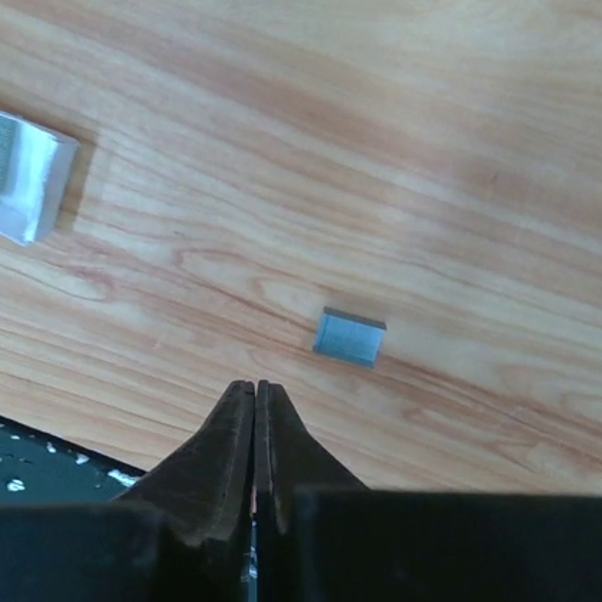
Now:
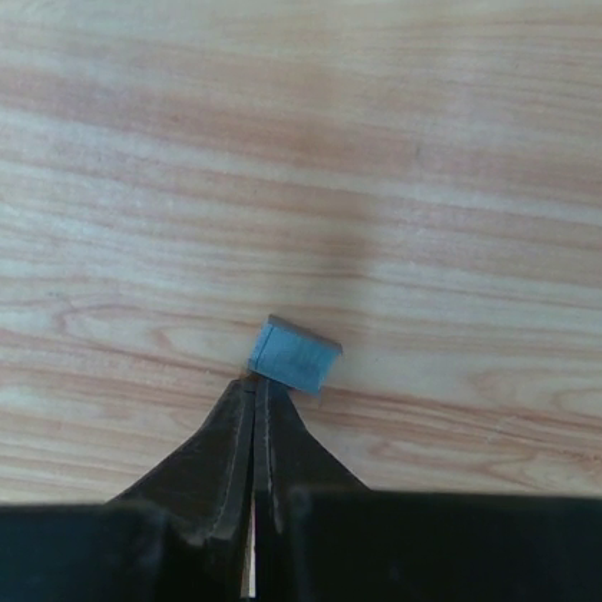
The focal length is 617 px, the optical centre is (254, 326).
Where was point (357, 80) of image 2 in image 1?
[460, 113]
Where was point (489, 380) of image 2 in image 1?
[512, 373]
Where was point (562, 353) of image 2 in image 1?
[576, 362]
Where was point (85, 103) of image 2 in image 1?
[243, 88]
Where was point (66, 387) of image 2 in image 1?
[169, 312]
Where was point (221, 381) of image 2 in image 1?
[296, 331]
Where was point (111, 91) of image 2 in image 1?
[266, 82]
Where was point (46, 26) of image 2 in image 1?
[228, 23]
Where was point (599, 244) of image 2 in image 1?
out of view
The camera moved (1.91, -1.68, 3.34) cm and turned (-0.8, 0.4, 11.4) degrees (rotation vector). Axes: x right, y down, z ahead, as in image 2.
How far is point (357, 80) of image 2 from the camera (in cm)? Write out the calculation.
Same point in image 1: (460, 113)
Lens distortion: small
With the camera's turn undone = (460, 113) rotated by (0.8, -0.4, -11.4) degrees = (409, 68)
Shift in x = 409 - 357 = 52 px
Pixels from centre = 409 - 254 = 155 px
Depth = (focal length * move right - pixels from centre * move ahead) / shift = (617 * 1.91 - 155 * 3.34) / 52 = (1178.47 - 517.7) / 52 = 660.77 / 52 = 12.7 cm
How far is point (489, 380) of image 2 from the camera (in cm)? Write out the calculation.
Same point in image 1: (512, 373)
Lens distortion: small
With the camera's turn undone = (512, 373) rotated by (0.8, -0.4, -11.4) degrees = (510, 313)
Shift in y = 313 - 380 = -67 px
Pixels from centre = 313 - 326 = -13 px
Depth = (focal length * move down - pixels from centre * move ahead) / shift = (617 * (-1.68) - (-13) * 3.34) / (-67) = (-1036.56 - (-43.42)) / (-67) = -993.14 / (-67) = 14.8 cm
